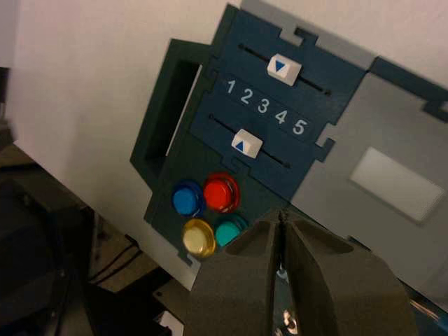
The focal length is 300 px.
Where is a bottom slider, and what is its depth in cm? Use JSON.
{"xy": [246, 143], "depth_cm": 20.1}
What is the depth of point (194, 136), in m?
0.237
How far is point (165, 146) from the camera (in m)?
0.275
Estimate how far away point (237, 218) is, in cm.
23.0
